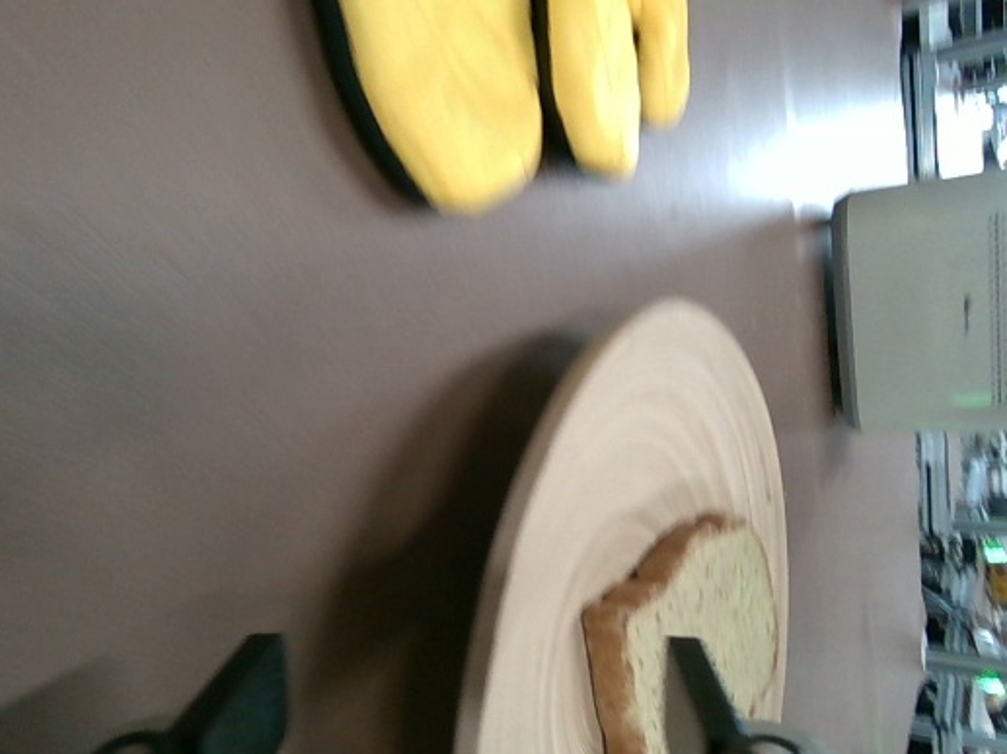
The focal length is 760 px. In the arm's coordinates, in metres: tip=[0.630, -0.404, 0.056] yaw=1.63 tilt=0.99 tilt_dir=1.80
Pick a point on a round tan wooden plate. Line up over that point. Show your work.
Round tan wooden plate: pixel (653, 437)
Where the gripper would land: (293, 652)
Offset right in the picture ≈ 0.171 m
Offset up in the picture ≈ 0.055 m
Picture right, in the arm's axes = (cos(yaw), sin(yaw)) = (cos(1.63), sin(1.63)) = (-0.059, 0.998)
Picture up, in the arm's axes = (-sin(yaw), cos(yaw)) = (-0.998, -0.059)
Move = offset right × picture right + offset up × picture up = 0.171 × (-0.059, 0.998) + 0.055 × (-0.998, -0.059) = (-0.065, 0.167) m
New position = tip + move = (0.630, -0.404) + (-0.065, 0.167) = (0.565, -0.237) m
Length of the move = √((-0.065)² + 0.167²) = 0.179 m
Lined up already (within 0.02 m)? 0.179 ≥ 0.02, so no
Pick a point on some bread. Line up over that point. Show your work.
Bread: pixel (700, 583)
Where the gripper would land: (293, 652)
Offset right in the picture ≈ 0.203 m
Offset up in the picture ≈ -0.012 m, ignoring height (the point only appears above the landing spot because of the viewpoint)
Picture right, in the arm's axes = (cos(yaw), sin(yaw)) = (cos(1.63), sin(1.63)) = (-0.059, 0.998)
Picture up, in the arm's axes = (-sin(yaw), cos(yaw)) = (-0.998, -0.059)
Move = offset right × picture right + offset up × picture up = 0.203 × (-0.059, 0.998) + (-0.012) × (-0.998, -0.059) = (0.000, 0.203) m
New position = tip + move = (0.630, -0.404) + (0.000, 0.203) = (0.630, -0.201) m
Length of the move = √(0.000² + 0.203²) = 0.203 m
Lined up already (within 0.02 m)? 0.203 ≥ 0.02, so no
